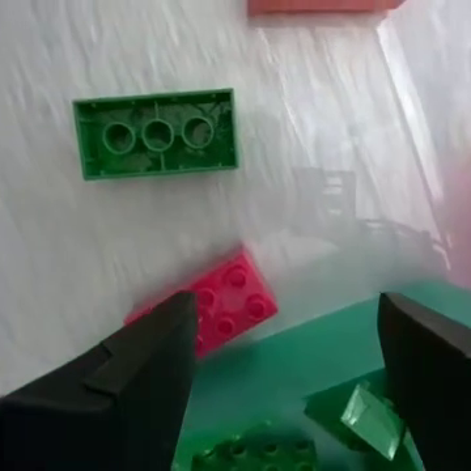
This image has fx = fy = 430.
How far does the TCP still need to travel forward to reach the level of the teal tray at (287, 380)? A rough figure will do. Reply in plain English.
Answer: To be level with the teal tray at (287, 380), the gripper must still advance 4 cm.
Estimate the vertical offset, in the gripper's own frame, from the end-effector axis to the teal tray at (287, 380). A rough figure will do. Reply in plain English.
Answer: The up/down move of the end effector in its own frame that lines it up with the teal tray at (287, 380) is 5 cm down.
